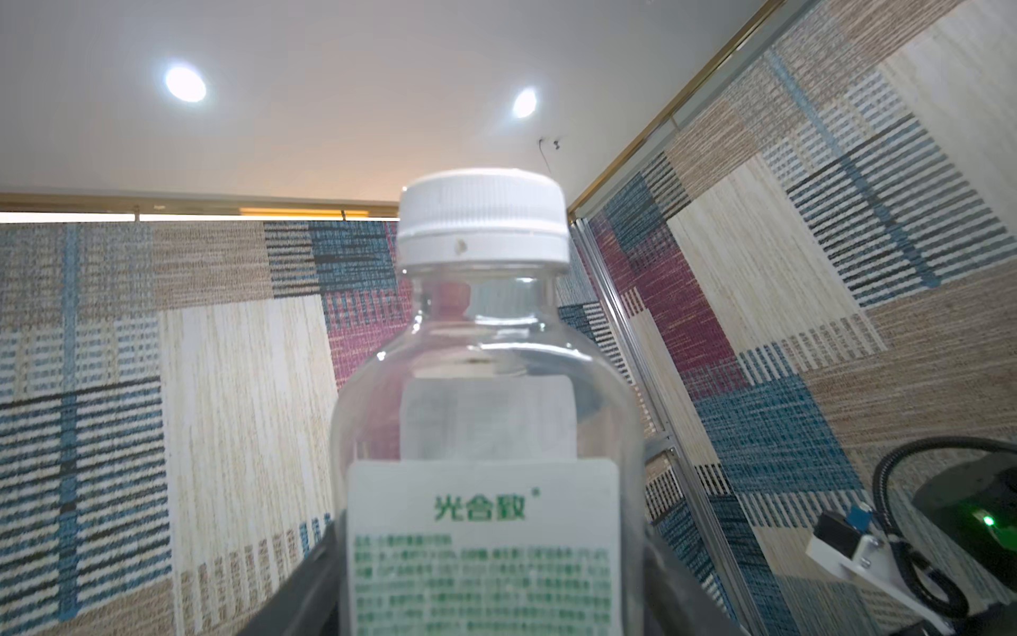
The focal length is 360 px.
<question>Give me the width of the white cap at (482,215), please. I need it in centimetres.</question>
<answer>2.0 cm.</answer>
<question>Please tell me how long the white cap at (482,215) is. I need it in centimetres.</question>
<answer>4.0 cm.</answer>
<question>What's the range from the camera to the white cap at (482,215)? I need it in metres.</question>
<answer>0.078 m.</answer>
